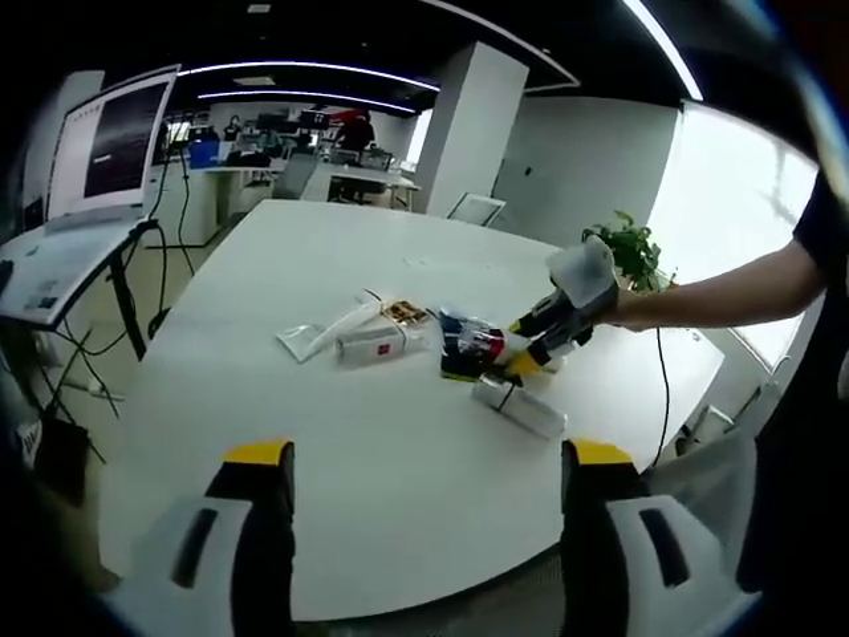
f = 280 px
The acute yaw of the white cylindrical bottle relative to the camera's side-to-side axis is 36°.
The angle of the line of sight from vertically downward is 59°.
